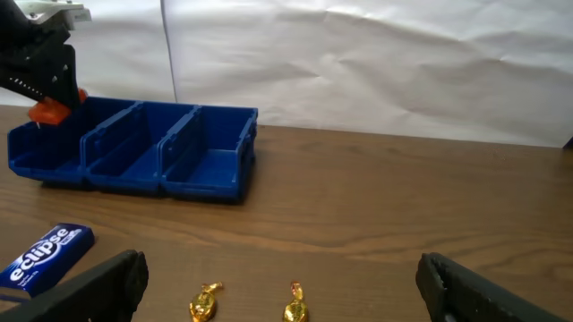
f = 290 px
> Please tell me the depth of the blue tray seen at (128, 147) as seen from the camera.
17.3 inches.
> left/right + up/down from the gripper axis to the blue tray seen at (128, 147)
Left: 9.5 inches, then down: 4.4 inches.
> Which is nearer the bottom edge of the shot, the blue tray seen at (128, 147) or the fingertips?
The fingertips.
